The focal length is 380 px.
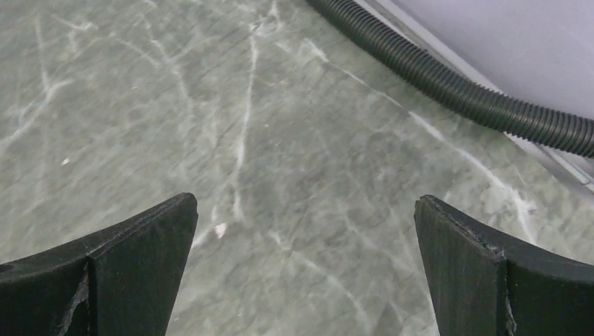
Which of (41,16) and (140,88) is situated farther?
(41,16)

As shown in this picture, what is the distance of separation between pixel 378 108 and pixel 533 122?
0.104 metres

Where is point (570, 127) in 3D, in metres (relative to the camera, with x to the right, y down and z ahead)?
(0.176, -0.026, 0.230)

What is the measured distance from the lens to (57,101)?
314 mm

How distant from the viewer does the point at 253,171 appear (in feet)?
0.869

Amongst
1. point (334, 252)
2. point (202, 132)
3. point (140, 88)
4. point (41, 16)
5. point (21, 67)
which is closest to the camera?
point (334, 252)

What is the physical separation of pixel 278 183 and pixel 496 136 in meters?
0.155

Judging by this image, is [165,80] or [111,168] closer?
[111,168]

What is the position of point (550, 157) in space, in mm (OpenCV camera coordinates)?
(172, -7, 245)

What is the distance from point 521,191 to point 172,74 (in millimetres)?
275

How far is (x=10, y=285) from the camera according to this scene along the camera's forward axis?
6.5 centimetres

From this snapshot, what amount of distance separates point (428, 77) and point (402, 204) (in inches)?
3.72

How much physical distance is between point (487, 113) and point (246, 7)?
0.224 metres

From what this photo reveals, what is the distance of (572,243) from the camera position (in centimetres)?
21.9

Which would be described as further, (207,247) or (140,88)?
(140,88)

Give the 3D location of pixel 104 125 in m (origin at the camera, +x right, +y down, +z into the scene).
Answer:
(-0.148, -0.033, 0.298)

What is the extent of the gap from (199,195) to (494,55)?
0.253 metres

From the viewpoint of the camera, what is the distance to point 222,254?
242 mm

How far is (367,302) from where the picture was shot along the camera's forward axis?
8.61 inches

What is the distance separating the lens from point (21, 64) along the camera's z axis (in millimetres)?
337

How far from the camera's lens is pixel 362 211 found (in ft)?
0.797

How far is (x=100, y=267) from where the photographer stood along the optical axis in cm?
8.9

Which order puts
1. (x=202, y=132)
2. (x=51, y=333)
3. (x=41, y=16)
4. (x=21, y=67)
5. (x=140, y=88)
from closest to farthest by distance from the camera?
(x=51, y=333) < (x=202, y=132) < (x=140, y=88) < (x=21, y=67) < (x=41, y=16)
